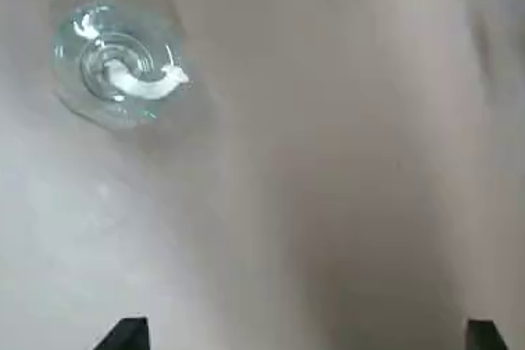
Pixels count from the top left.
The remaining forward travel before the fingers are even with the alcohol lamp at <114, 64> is 22.7 centimetres.
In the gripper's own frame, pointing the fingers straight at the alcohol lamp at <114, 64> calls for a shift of 15.2 centimetres left and 8.4 centimetres up.
